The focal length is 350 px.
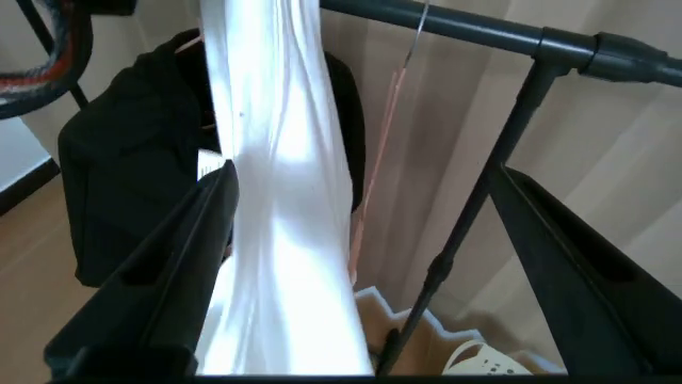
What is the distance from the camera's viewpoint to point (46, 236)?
4.944 ft

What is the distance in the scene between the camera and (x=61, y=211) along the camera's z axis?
160.6 cm

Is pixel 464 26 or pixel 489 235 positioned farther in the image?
pixel 489 235

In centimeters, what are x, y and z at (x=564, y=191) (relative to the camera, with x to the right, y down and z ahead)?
(45.9, 0.0, 70.2)

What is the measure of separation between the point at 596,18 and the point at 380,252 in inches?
32.75

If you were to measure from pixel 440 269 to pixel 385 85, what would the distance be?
37.7 centimetres

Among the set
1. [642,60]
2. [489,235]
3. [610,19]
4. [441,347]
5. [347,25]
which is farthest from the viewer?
[441,347]

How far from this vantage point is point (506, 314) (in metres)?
1.119

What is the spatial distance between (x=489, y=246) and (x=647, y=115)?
474mm

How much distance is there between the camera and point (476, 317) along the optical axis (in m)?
1.205

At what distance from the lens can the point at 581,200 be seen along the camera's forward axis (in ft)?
2.303

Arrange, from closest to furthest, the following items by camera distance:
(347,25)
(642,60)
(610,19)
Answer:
(642,60)
(610,19)
(347,25)

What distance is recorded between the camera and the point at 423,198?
88.1cm

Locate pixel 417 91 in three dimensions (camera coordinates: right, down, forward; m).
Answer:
(0.152, -0.196, 0.678)

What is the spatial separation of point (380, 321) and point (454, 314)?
0.921 ft

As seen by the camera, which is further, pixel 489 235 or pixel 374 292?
pixel 374 292

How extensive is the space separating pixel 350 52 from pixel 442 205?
435mm

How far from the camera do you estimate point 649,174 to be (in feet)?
1.998

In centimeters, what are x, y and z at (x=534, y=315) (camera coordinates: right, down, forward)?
(60.1, 38.2, 105.8)

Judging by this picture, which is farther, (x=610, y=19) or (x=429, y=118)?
(x=429, y=118)

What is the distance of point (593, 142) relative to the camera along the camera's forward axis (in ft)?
1.995

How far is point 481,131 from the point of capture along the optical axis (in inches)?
26.83

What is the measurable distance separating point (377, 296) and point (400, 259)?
31.2 cm
